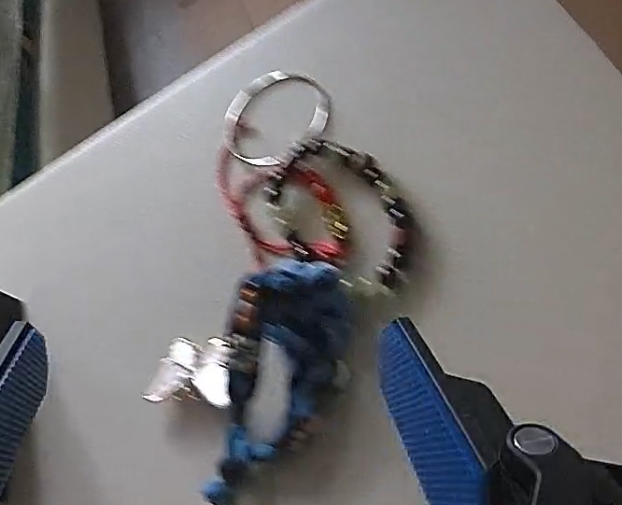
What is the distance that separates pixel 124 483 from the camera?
0.757 ft

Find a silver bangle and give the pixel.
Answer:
(279, 119)

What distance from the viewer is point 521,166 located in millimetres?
209

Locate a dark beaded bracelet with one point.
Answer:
(393, 204)

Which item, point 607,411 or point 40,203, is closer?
point 607,411

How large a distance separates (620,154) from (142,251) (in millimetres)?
219

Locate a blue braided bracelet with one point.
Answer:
[289,376]

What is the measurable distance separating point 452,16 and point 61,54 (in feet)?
2.393

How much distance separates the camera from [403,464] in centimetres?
19.1

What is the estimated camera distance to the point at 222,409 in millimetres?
227

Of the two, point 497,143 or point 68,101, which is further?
point 68,101

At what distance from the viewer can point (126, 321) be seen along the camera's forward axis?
26.4cm

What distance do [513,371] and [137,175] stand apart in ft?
0.700

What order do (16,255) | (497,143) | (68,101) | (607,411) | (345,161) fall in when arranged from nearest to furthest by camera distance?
(607,411), (497,143), (345,161), (16,255), (68,101)

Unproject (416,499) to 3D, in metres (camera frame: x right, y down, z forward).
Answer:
(0.039, 0.085, 0.184)

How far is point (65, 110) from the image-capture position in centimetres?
73.0

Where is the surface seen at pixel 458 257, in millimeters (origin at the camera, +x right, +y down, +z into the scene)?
(55, 3, 209)

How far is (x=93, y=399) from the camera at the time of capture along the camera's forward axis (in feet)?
0.833

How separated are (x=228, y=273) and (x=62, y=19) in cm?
81.2

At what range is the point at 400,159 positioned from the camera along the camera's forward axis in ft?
0.767
